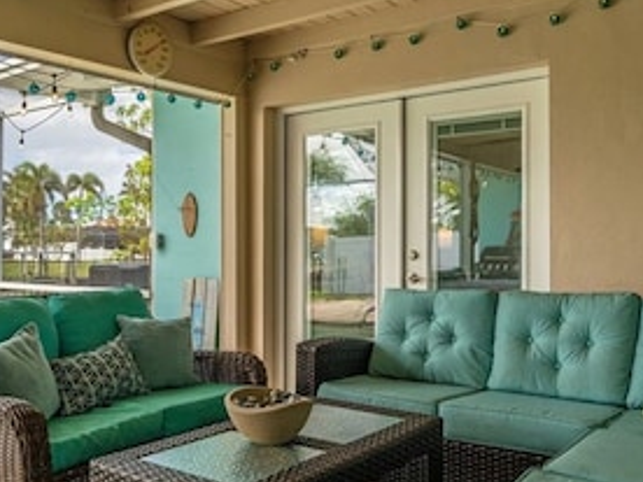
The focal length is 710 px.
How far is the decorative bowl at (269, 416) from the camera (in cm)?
230.5
